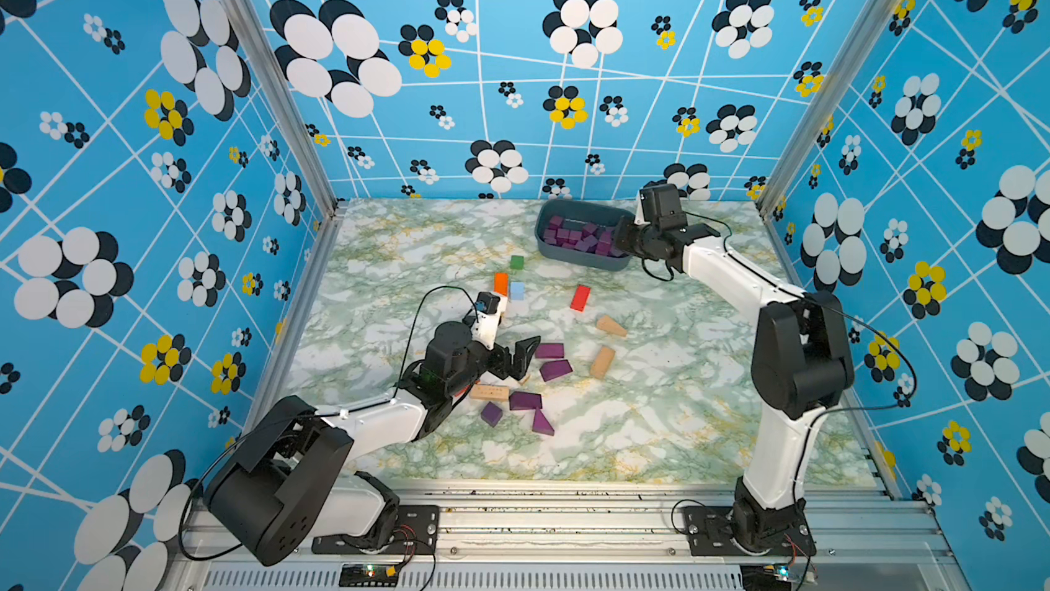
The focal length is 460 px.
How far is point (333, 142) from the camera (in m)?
1.124
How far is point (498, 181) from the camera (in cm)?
122.3
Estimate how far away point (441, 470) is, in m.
0.820
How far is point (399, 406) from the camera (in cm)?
60.3
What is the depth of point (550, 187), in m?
1.239
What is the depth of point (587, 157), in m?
1.168
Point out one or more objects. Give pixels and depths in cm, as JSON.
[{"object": "purple triangle block", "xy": [541, 424], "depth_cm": 84.5}, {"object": "purple cube", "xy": [492, 415], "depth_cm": 86.3}, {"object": "red brick", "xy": [581, 293], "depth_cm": 104.9}]
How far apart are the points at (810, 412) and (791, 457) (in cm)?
7.8
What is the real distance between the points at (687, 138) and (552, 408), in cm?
71.3
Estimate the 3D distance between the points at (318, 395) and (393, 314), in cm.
21.8
